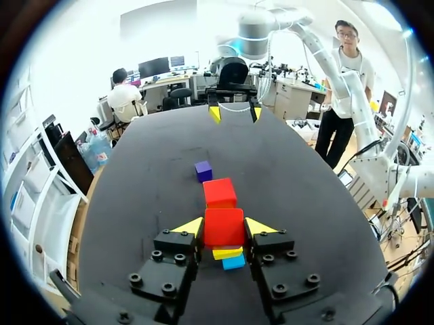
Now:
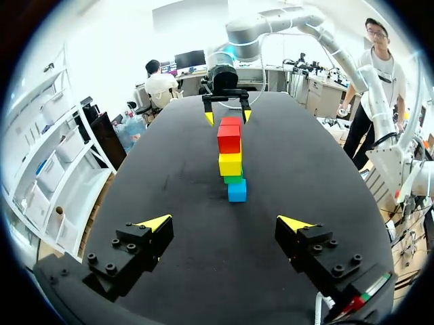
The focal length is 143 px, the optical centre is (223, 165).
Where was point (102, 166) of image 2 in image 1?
[71, 192]
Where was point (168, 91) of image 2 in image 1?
[131, 104]
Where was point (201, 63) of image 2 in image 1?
[165, 71]
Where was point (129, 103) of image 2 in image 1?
[92, 119]
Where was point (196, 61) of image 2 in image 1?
[160, 70]
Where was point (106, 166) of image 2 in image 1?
[75, 192]
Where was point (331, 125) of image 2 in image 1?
[301, 127]
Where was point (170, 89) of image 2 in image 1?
[133, 101]
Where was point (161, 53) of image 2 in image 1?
[126, 62]
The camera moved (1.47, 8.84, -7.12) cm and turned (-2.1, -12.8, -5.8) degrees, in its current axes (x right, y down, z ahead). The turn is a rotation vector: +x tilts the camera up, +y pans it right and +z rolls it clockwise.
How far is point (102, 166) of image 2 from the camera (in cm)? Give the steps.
In image 1: (71, 192)
Lens distortion: too large to triangulate
Estimated depth ≈ 135.1 cm
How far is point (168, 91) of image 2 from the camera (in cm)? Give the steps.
In image 1: (131, 104)
Lens distortion: too large to triangulate
Estimated depth ≈ 173.8 cm
